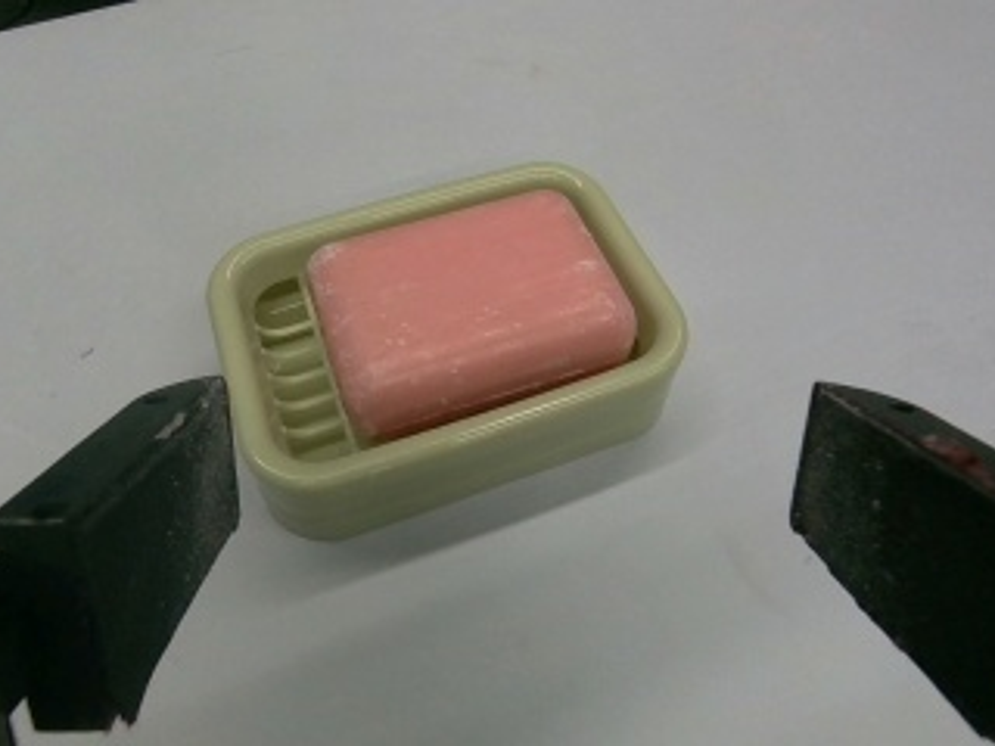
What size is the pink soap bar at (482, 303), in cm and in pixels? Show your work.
Real span ≈ 7.6 cm
Edges: (326, 352), (609, 265)
Span in the image = √((609 − 326)² + (352 − 265)²) = 296 px
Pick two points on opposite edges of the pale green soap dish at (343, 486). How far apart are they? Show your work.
Real span ≈ 9.0 cm
Edges: (399, 196), (494, 482)
Span in the image = √((494 − 399)² + (482 − 196)²) = 301 px
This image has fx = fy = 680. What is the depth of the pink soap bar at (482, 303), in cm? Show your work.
Depth = focal length × real span ÷ span in the image = 680 × 7.6 ÷ 296 = 17.5 cm
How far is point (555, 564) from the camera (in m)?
0.182
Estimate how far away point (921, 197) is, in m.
0.249
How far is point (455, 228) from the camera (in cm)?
18.1
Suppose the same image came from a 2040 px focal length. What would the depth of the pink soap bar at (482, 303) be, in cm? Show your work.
Depth = focal length × real span ÷ span in the image = 2040 × 7.6 ÷ 296 = 52.4 cm
